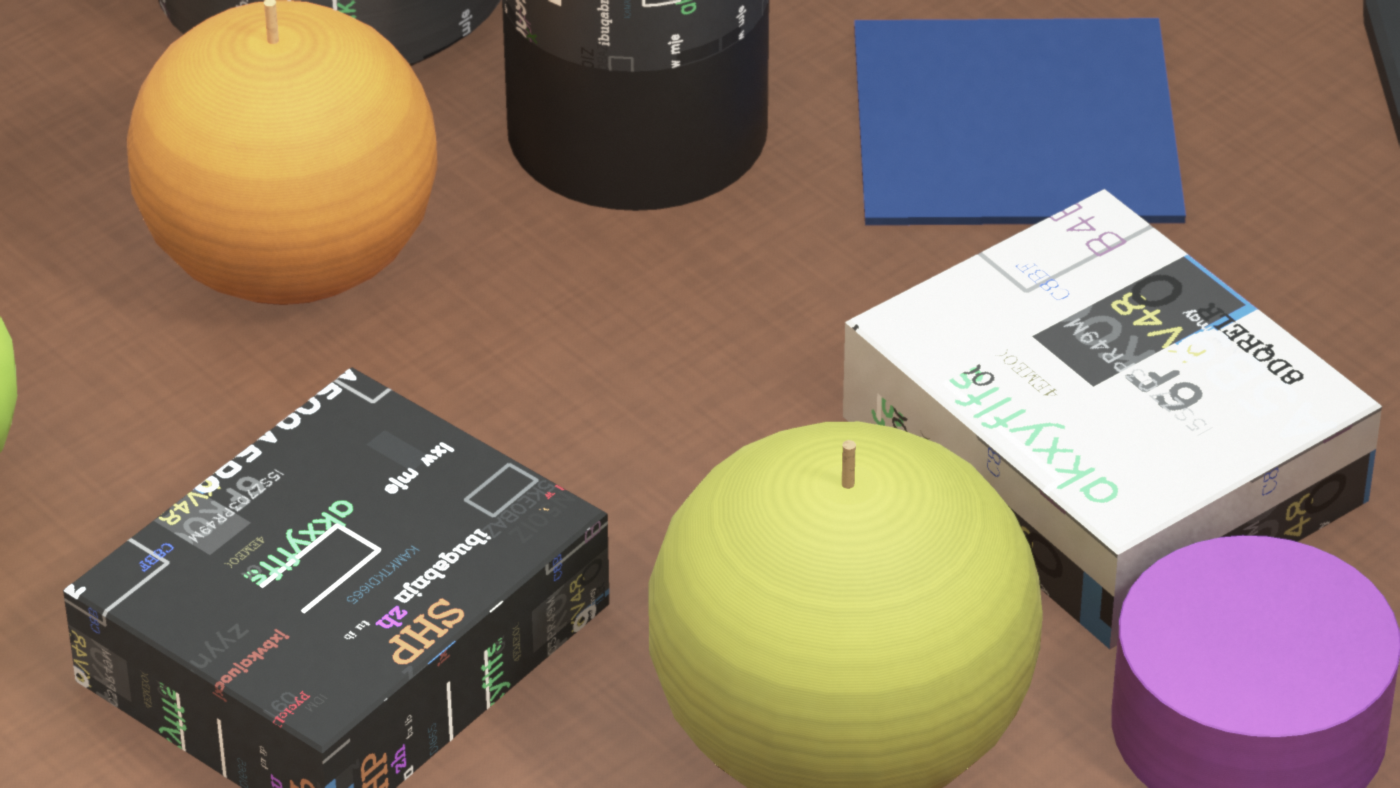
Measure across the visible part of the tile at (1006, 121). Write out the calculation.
Actual span ~ 7.2 cm
Edges: (859, 122), (1172, 120)
Span in the image = sqrt((1172 - 859)**2 + (122 - 120)**2) = 313 px
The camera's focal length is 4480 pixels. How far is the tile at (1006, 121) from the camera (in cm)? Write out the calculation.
Depth = focal length * actual span / span in the image = 4480 * 7.2 / 313 = 103.1 cm
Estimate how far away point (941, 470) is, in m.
0.849
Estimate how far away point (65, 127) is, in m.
1.029
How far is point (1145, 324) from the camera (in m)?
0.936
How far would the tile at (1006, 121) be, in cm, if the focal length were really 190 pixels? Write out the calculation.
Depth = focal length * actual span / span in the image = 190 * 7.2 / 313 = 4.4 cm
